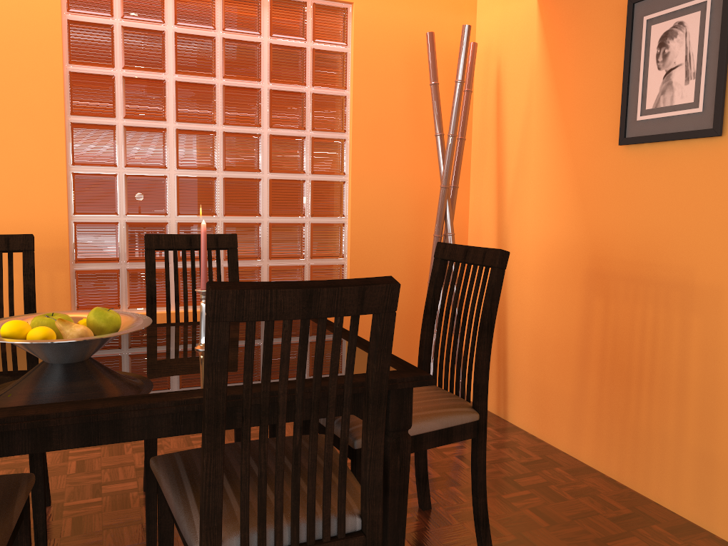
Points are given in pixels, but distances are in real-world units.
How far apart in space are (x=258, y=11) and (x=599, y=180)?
1431mm

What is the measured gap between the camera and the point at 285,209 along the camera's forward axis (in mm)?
2586

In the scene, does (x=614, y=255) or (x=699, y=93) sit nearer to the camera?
(x=699, y=93)

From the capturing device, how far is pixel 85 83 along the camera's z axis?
2.25m

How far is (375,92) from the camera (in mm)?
2664

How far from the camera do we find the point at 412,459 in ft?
7.39

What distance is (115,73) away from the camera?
2281mm

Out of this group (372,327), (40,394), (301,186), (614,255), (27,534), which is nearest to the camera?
(372,327)

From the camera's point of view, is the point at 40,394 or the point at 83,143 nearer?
the point at 40,394

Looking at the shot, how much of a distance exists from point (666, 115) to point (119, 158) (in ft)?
6.07

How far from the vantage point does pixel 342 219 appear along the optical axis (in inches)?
106

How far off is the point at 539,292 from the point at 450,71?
106 cm

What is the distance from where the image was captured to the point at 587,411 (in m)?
2.23

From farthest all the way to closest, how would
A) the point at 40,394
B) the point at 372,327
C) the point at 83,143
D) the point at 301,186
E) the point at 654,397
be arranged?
the point at 301,186
the point at 83,143
the point at 654,397
the point at 40,394
the point at 372,327

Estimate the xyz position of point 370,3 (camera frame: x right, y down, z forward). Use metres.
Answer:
(0.03, -1.11, 2.61)

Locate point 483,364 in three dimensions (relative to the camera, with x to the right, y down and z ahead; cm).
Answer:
(30, 23, 158)

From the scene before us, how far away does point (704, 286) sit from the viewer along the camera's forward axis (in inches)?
70.5

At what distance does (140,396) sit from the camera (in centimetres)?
107

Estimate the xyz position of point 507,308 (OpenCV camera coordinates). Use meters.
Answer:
(0.60, 0.15, 2.66)

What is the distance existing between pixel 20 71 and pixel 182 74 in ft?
1.76

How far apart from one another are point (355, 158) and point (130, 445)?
1.42 metres

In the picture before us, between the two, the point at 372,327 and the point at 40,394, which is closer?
the point at 372,327

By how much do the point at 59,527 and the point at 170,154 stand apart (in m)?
1.33
